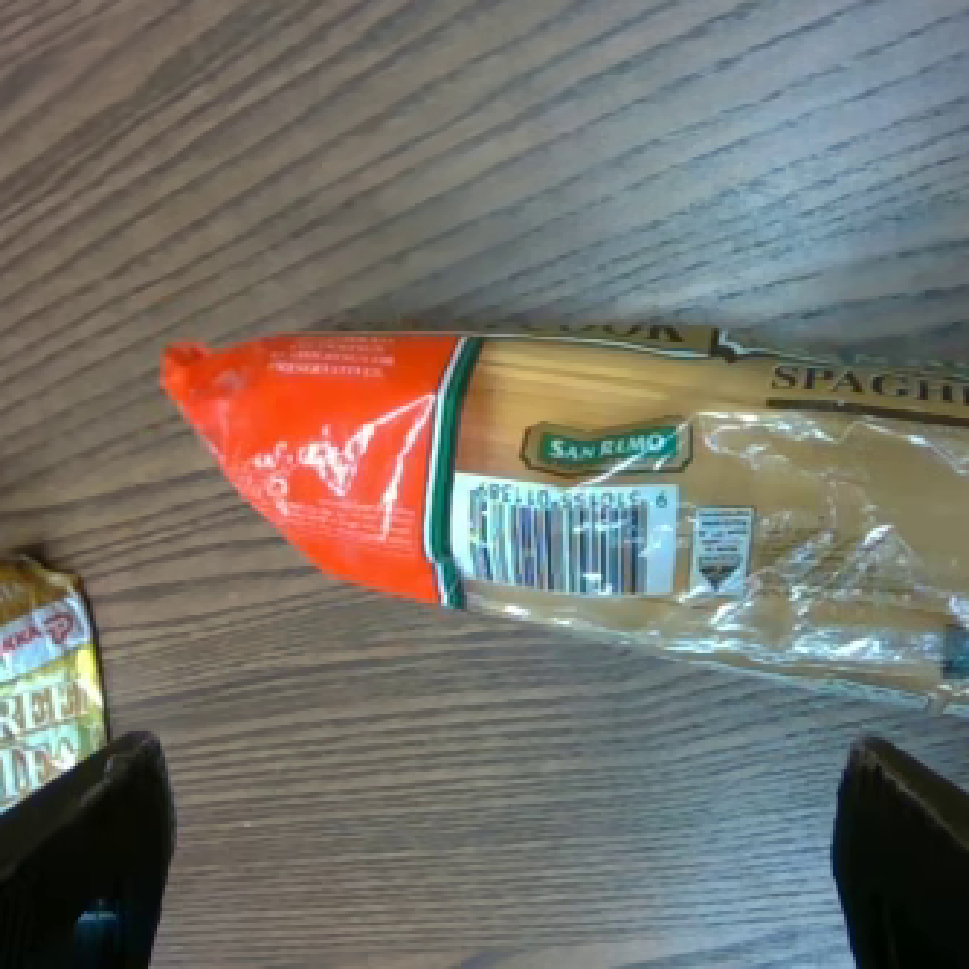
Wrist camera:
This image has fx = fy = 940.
Say whether the spaghetti packet is left of the gripper.
no
Say whether the barcode is left of the gripper.
no
If the gripper moves 47 millimeters in the direction it points, is it still short of the spaghetti packet, or not?
yes
Is the barcode still farther away than 50 millimeters along the line the tool tip is pointing?
yes
